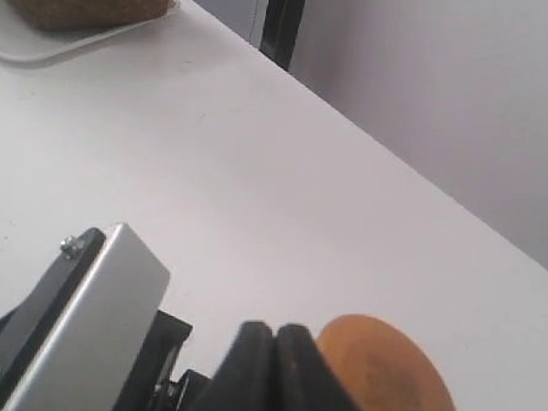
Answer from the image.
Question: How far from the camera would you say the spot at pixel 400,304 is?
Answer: Roughly 47.6cm.

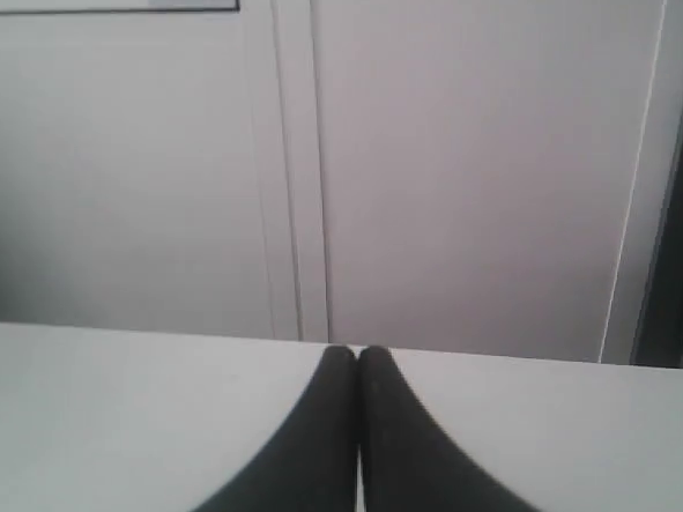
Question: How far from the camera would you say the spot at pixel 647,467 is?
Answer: Roughly 53.1cm.

